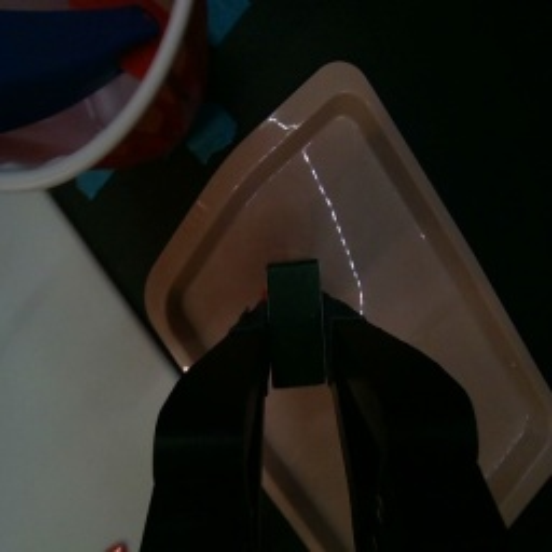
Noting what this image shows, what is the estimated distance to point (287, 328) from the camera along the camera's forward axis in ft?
0.39

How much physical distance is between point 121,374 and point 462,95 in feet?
0.73

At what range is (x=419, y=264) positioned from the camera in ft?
0.62

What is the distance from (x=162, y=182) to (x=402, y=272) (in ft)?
0.45

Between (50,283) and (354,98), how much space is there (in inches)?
7.10

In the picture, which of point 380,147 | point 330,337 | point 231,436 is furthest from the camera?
point 380,147

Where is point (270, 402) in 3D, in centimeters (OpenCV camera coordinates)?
(-0.4, 5.4, 19.4)

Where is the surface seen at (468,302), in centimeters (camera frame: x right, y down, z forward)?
(10.8, 1.1, 19.0)

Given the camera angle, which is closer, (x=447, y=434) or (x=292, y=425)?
(x=447, y=434)

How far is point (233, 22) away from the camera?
17.8 centimetres

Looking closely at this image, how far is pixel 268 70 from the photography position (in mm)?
180

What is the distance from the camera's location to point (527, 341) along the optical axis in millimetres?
195

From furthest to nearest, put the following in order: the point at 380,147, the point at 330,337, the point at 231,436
the point at 380,147, the point at 330,337, the point at 231,436

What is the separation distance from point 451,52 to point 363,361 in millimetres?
158

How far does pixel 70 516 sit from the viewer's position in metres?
0.20

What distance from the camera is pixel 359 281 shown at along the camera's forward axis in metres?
0.19

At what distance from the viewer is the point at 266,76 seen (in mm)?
180

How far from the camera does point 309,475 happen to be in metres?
0.20

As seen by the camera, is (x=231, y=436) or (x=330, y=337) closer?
(x=231, y=436)

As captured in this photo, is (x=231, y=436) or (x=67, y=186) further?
(x=67, y=186)

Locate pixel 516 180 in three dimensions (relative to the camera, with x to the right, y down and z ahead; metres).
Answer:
(0.134, -0.041, 0.188)

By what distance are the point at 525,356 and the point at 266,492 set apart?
156 millimetres

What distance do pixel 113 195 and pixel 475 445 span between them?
0.18m
